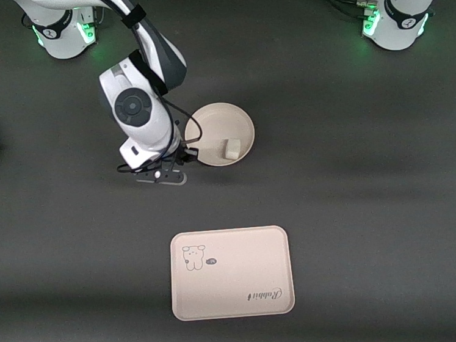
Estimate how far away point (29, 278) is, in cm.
103.2
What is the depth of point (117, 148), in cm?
115.3
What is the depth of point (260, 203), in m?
1.075
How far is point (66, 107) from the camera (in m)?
1.207
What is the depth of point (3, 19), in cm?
133.8
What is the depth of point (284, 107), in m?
1.174
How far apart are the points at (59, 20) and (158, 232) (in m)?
0.672
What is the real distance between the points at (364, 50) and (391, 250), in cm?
61.1
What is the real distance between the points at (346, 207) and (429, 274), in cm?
25.4
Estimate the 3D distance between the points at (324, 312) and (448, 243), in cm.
36.9
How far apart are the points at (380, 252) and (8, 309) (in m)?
0.955
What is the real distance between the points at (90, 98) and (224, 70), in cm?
41.6
